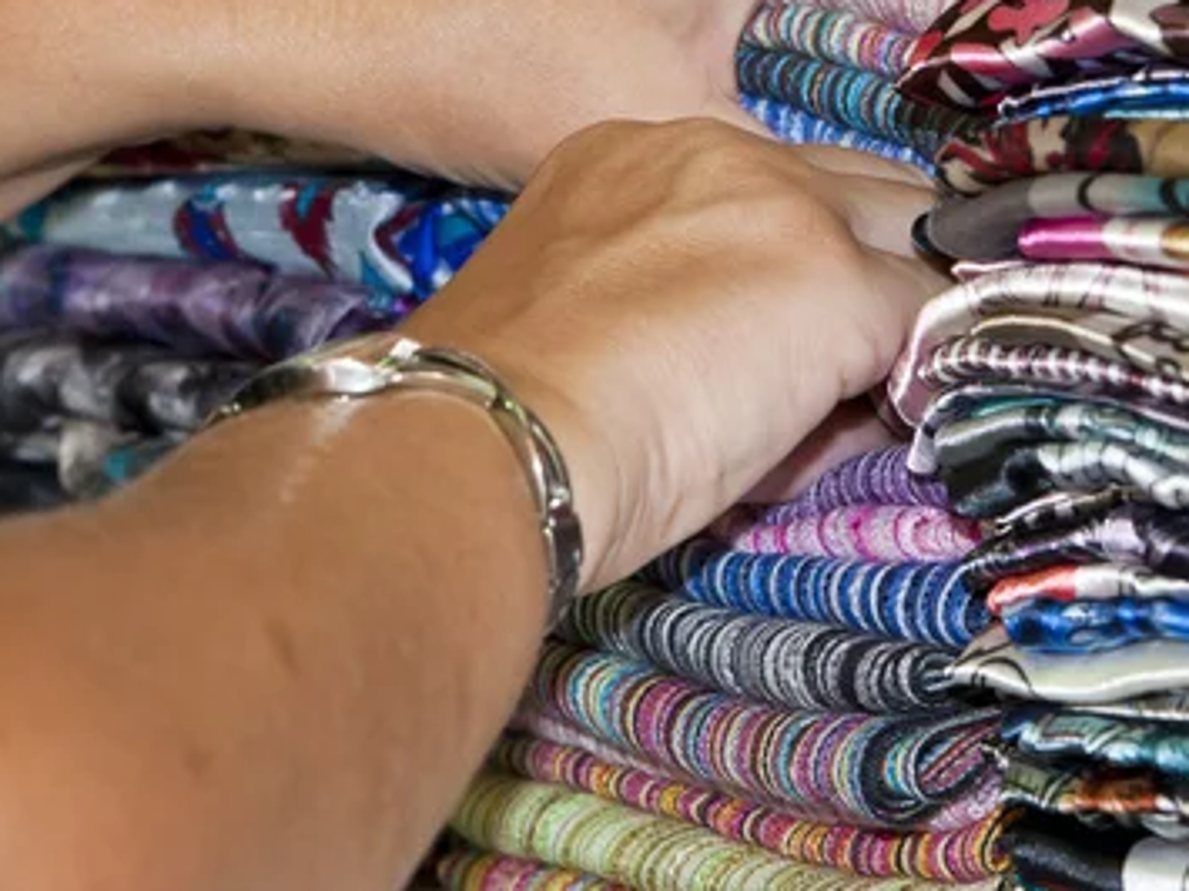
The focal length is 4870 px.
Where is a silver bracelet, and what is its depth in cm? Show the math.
Pixel: (440, 380)
Opposite edges: (303, 353), (584, 537)
Apparent size = √((584 - 303)² + (537 - 353)²) = 336 px
Physical size ≈ 5.8 cm
Distance from the camera = focal length · physical size / apparent size = 4870 · 5.8 / 336 = 84.1 cm
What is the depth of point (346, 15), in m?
0.97
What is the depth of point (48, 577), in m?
0.77
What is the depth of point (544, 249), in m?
0.90
